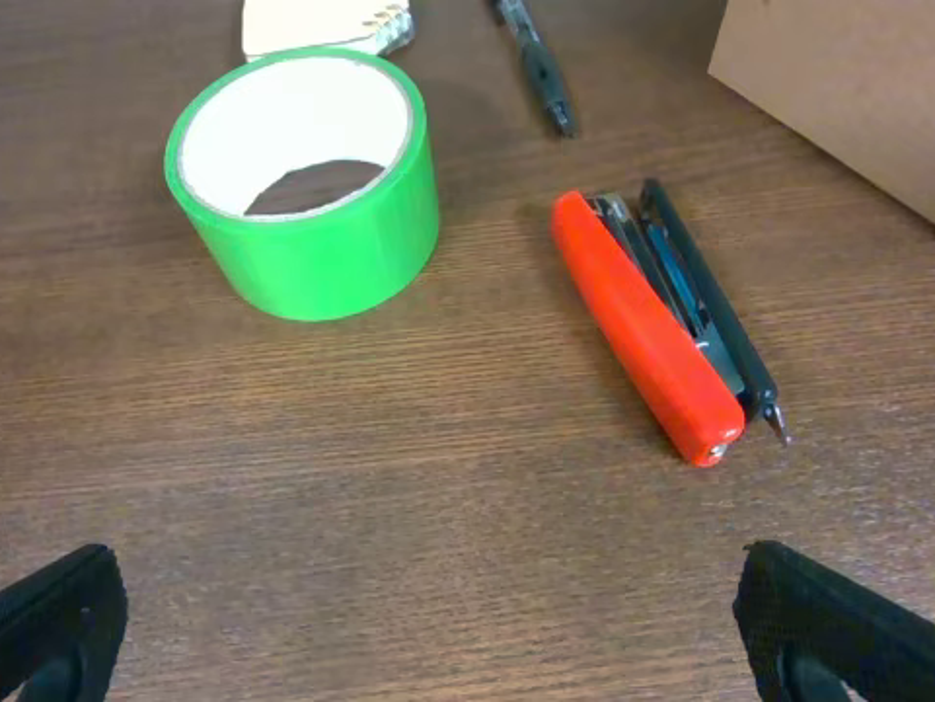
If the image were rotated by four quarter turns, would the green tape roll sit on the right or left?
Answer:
left
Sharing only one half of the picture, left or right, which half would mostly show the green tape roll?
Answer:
left
